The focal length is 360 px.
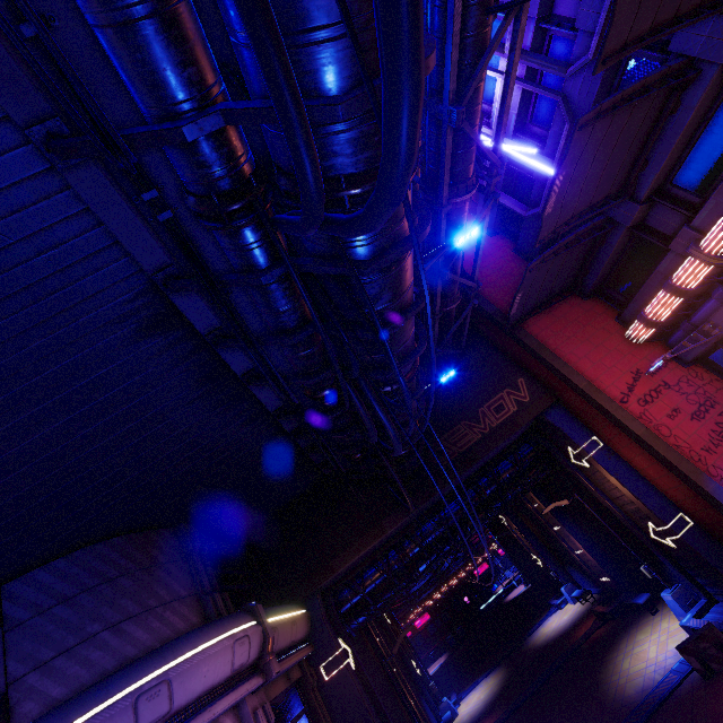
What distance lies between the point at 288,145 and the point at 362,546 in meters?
14.9

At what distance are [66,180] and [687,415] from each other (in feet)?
61.8

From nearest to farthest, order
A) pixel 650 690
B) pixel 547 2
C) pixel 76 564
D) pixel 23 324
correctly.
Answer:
pixel 23 324, pixel 76 564, pixel 547 2, pixel 650 690

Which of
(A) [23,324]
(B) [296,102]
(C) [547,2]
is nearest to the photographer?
(B) [296,102]

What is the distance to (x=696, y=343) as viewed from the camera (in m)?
12.8

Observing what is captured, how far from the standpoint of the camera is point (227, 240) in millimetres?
4699

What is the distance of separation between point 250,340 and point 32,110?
3697 millimetres

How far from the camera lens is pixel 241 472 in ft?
37.8

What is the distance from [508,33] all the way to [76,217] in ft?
51.3

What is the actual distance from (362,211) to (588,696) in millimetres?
21971

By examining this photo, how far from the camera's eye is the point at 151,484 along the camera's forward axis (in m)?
9.23

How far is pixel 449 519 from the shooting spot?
59.8ft

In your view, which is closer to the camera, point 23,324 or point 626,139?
point 23,324

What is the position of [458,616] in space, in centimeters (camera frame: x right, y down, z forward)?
(1427, 3763, 5341)

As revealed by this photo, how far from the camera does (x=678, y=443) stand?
13.3m

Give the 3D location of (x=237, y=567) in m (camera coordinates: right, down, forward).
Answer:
(-4.73, 7.89, 13.83)

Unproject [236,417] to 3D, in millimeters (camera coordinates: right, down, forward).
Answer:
(-3232, 1448, 9359)

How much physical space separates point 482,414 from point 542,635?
64.0 feet

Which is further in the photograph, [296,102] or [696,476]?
[696,476]

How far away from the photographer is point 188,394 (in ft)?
25.6

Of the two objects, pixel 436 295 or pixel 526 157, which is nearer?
pixel 436 295

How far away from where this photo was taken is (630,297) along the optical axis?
1570 cm

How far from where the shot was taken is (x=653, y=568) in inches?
628
